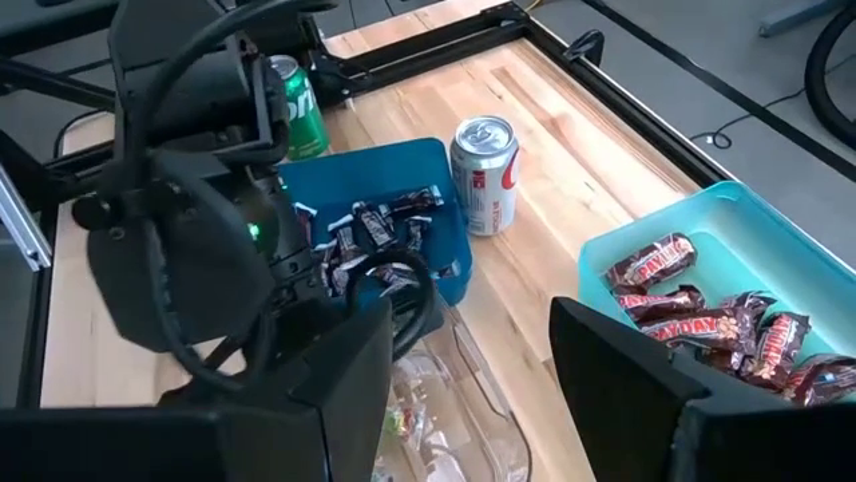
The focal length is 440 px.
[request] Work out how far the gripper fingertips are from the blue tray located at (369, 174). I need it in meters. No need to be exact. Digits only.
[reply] 0.41
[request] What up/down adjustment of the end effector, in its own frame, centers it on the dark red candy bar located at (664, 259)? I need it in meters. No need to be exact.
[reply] down 0.11
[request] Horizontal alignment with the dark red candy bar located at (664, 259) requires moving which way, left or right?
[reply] right
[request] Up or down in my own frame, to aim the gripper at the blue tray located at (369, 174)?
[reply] down
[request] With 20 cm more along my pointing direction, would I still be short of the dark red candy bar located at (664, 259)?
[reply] yes
